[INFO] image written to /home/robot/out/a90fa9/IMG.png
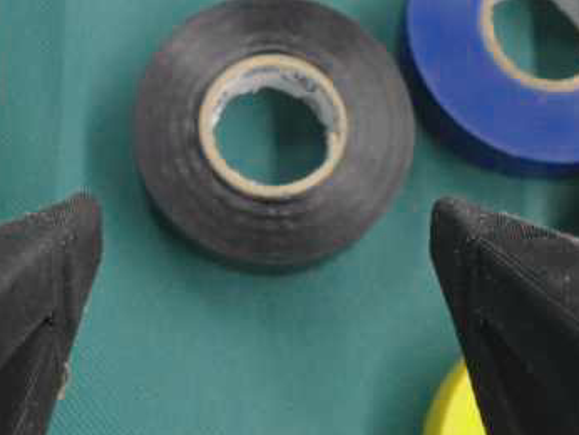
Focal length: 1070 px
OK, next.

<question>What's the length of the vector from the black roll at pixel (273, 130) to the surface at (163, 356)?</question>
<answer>Roughly 2.6 in</answer>
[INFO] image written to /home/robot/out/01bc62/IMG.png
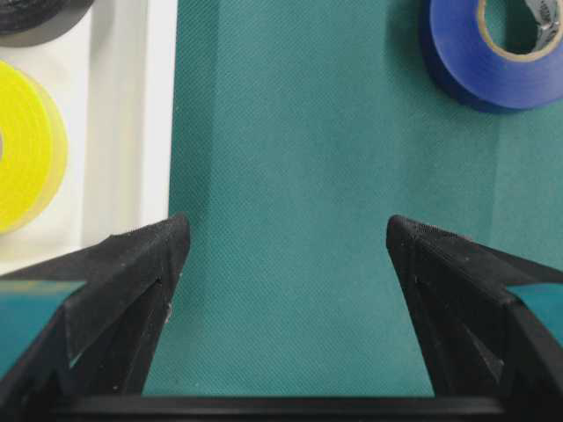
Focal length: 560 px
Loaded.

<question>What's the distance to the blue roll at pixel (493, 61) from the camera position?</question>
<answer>Roughly 8.8 in</answer>
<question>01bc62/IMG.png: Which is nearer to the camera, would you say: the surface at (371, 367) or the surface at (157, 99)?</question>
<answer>The surface at (157, 99)</answer>
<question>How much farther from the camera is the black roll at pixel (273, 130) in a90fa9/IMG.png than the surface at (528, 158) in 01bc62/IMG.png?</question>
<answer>1.5 in</answer>
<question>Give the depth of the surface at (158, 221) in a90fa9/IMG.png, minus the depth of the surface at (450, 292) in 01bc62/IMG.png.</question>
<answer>6.2 in</answer>
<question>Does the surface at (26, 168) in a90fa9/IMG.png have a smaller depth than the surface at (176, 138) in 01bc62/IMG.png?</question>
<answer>No</answer>
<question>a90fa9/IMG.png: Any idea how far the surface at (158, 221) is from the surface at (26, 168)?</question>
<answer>Roughly 1.4 in</answer>
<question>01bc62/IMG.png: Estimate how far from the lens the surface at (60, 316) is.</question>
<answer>Roughly 3.7 in</answer>
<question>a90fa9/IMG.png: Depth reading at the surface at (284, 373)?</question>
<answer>Roughly 10.5 in</answer>
